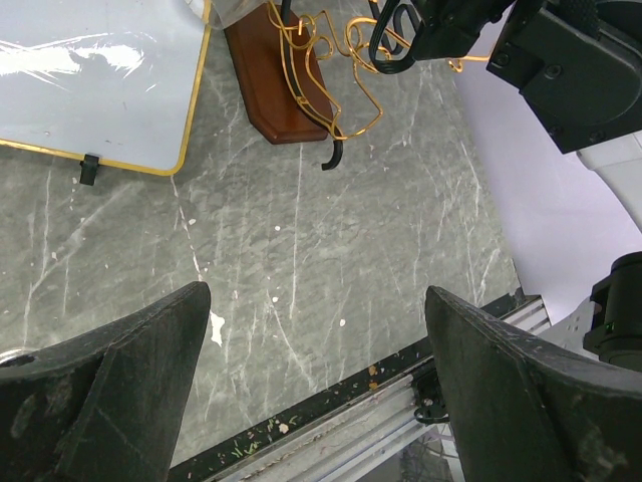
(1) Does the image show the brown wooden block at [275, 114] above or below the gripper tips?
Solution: above
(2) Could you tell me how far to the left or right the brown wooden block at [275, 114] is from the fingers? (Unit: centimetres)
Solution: left 6.8 cm
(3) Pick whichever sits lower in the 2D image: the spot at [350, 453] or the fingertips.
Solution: the spot at [350, 453]
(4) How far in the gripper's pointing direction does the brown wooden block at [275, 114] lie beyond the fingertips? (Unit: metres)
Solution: 0.400 m
